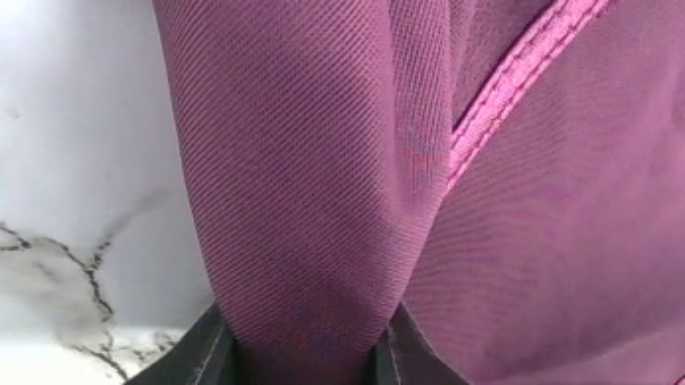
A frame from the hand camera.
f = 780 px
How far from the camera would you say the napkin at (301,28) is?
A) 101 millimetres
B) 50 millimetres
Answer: A
